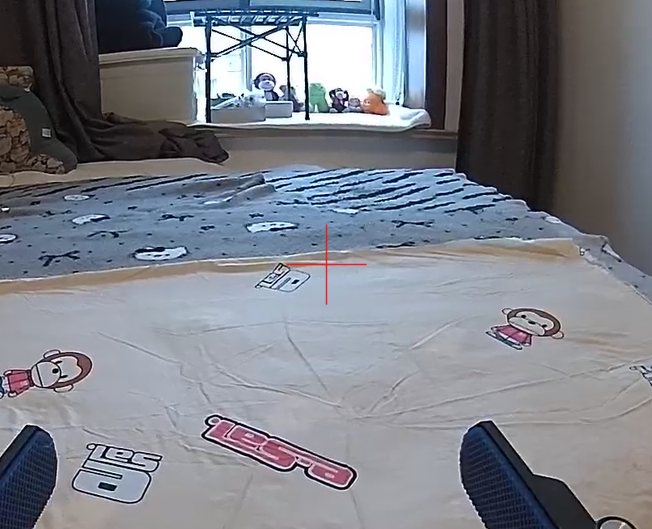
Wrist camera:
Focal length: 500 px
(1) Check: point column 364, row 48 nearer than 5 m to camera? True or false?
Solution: true
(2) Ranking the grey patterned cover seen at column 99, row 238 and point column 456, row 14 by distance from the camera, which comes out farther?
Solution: Point column 456, row 14 is farther.
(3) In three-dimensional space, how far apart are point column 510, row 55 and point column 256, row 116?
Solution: 1.06 m
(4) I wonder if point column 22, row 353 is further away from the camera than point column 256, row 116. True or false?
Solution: false
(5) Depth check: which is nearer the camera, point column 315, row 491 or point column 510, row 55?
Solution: Going with point column 315, row 491.
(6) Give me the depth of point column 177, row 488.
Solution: I'd estimate 0.35 m.
